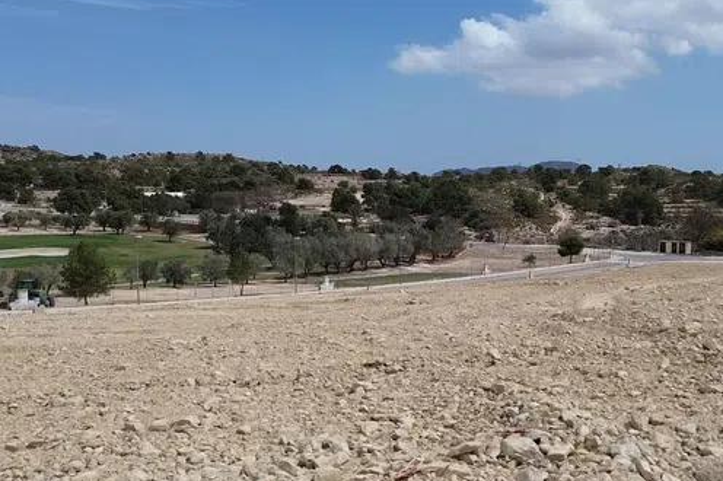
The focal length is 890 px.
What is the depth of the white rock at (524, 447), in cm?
723.0
